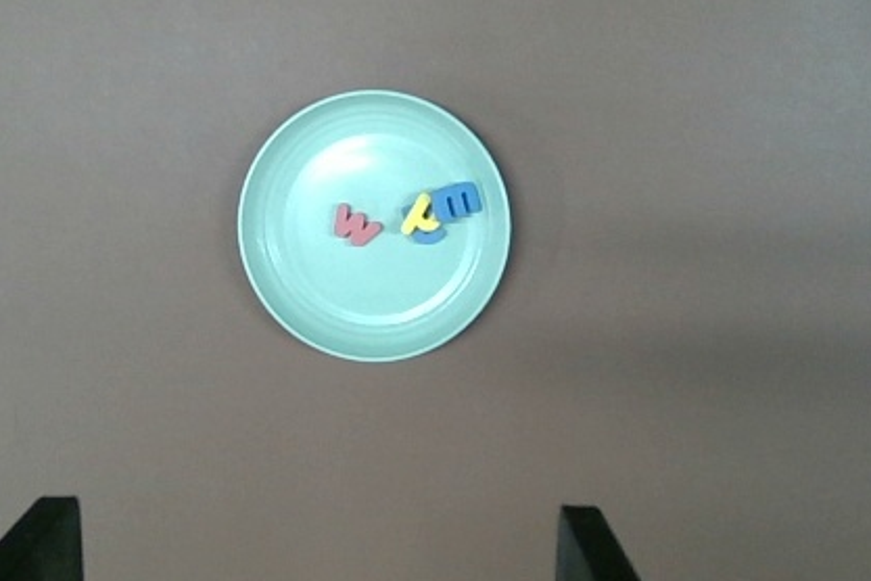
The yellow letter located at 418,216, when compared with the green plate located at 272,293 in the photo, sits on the right.
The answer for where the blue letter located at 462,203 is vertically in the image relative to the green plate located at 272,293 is up.
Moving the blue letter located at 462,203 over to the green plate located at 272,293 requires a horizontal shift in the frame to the left.
